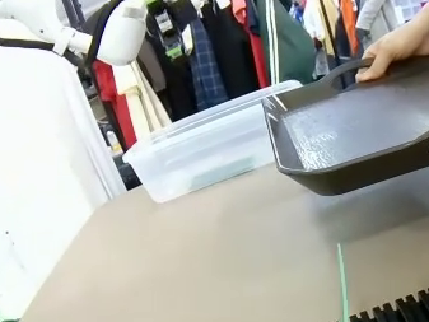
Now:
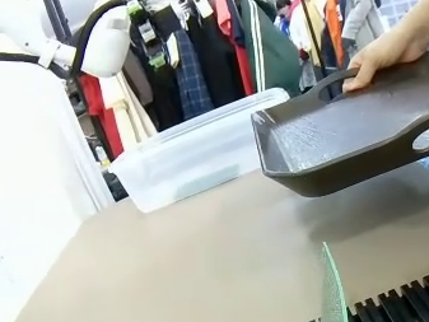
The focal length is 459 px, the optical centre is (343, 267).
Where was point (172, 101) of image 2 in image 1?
[186, 89]
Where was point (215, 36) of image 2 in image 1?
[230, 25]
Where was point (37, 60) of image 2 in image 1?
[52, 47]
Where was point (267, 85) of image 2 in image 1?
[281, 74]
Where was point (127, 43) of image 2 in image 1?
[143, 32]
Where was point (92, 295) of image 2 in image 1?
[106, 287]
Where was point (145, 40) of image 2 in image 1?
[162, 30]
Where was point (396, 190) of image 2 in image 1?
[412, 190]
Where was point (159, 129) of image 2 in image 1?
[173, 117]
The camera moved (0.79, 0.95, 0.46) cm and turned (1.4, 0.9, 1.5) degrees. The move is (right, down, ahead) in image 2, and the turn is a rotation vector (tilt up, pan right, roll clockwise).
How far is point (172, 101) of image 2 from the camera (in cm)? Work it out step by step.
Same point in image 1: (186, 89)
Lens distortion: too large to triangulate
Depth: about 177.4 cm
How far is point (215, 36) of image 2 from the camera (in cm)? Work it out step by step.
Same point in image 1: (230, 25)
Lens distortion: too large to triangulate
Depth: about 167.1 cm
